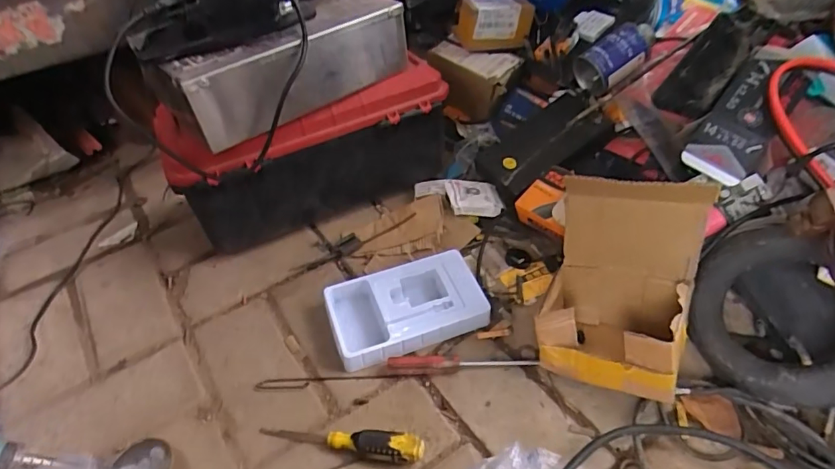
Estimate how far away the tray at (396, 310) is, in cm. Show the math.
Edge pixels: (332, 332), (481, 287)
True size across the line of sight ≈ 18.5 cm
Size in pixels = sqrt((481 - 332)^2 + (332 - 287)^2) = 156 px
Focal length ≈ 490 px
Depth = focal length * true size / size in pixels = 490 * 18.5 / 156 = 58.1 cm
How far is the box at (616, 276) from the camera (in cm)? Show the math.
Edge pixels: (644, 182), (600, 387)
True size across the line of sight ≈ 20.8 cm
Size in pixels = sqrt((644 - 600)^2 + (387 - 182)^2) = 210 px
Depth = focal length * true size / size in pixels = 490 * 20.8 / 210 = 48.5 cm
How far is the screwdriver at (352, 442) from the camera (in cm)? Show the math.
Edge pixels: (261, 432), (425, 448)
True size across the line of sight ≈ 16.1 cm
Size in pixels = sqrt((425 - 261)^2 + (448 - 432)^2) = 165 px
Depth = focal length * true size / size in pixels = 490 * 16.1 / 165 = 47.8 cm
